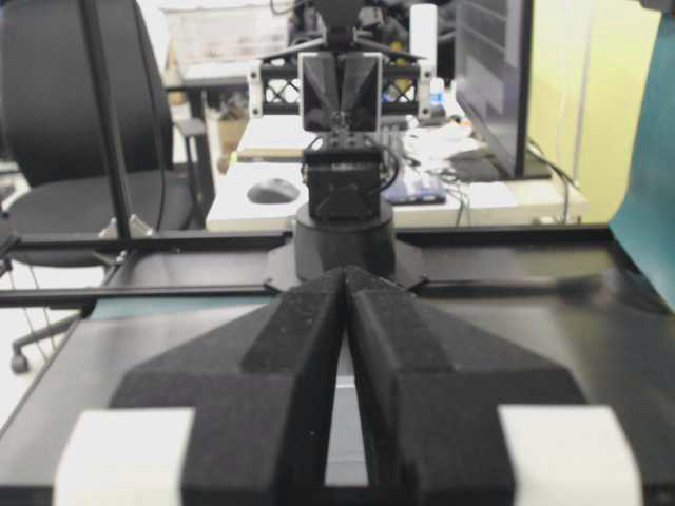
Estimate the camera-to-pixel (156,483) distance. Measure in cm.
~7.8 cm.

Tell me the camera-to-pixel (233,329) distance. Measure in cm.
~10.6 cm.

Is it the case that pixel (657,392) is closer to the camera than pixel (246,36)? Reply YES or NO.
YES.

